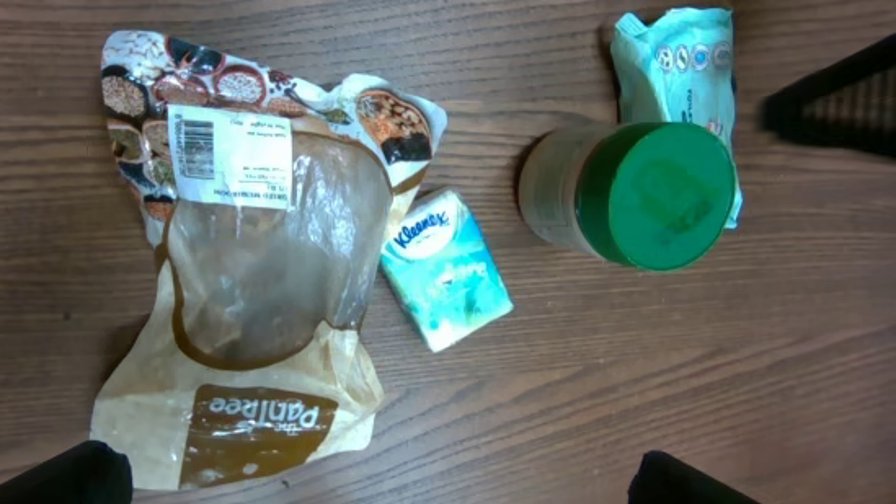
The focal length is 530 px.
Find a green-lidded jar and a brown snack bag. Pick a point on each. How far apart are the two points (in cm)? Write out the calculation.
Green-lidded jar: pixel (625, 186), depth: about 22.7 cm
Brown snack bag: pixel (270, 163), depth: about 22.0 cm
Difference in the image plane: about 15.1 cm
Depth difference = 22.7 - 22.0 = 0.7 cm
Straight-line distance = sqrt(difference in the image plane^2 + depth difference^2) = sqrt(15.1^2 + 0.7^2) = 15.1 cm
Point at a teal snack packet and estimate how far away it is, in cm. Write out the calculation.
Location: (673, 56)
Opposite edges: (620, 83), (731, 78)
Size in the image = sqrt((731 - 620)^2 + (83 - 78)^2) = 111 px
Actual size: about 6.2 cm
Distance from the camera = focal length * actual size / size in the image = 530 * 6.2 / 111 = 29.6 cm
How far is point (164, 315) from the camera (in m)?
0.27
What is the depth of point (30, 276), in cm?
25.8
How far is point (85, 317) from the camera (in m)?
0.27
